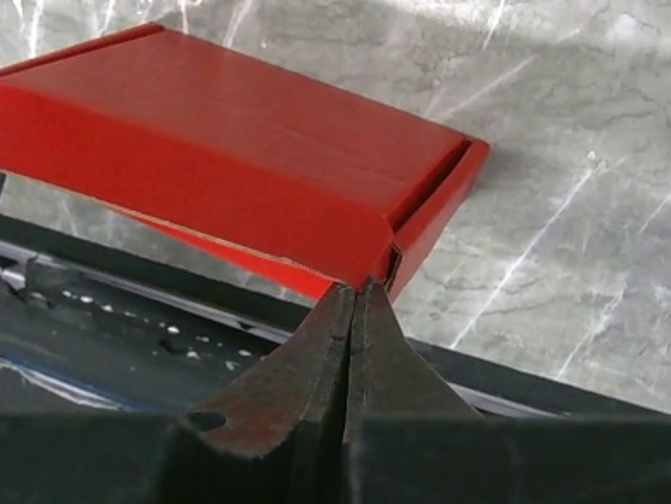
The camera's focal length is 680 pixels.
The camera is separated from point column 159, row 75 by 210 mm.
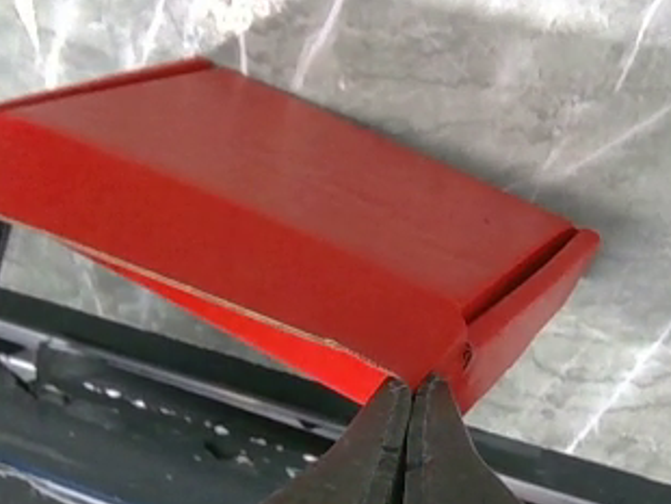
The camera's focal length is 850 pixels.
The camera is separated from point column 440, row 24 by 226 mm.
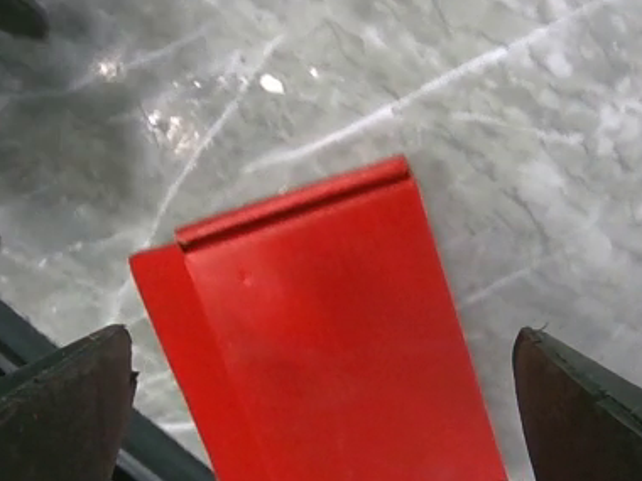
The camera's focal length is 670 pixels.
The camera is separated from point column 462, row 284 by 245 mm.
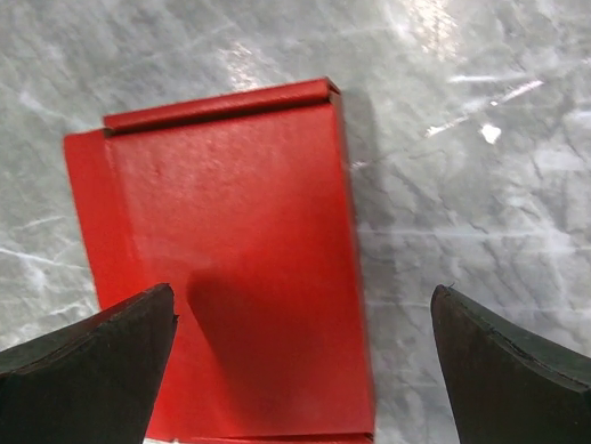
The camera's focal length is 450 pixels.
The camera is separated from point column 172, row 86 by 178 mm.
